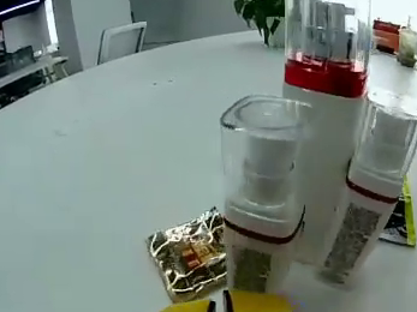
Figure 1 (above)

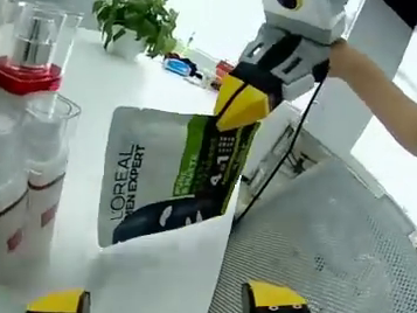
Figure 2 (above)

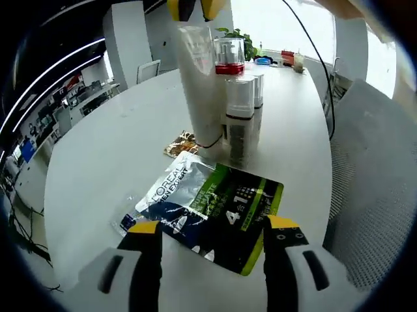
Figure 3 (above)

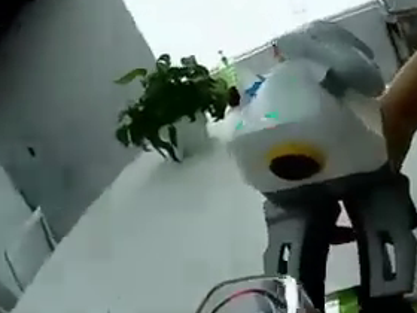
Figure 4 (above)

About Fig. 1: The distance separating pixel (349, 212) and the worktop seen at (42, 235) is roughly 24.7 cm.
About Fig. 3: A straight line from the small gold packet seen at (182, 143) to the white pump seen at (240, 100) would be 14.3 cm long.
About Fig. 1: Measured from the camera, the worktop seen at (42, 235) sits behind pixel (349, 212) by 8.8 cm.
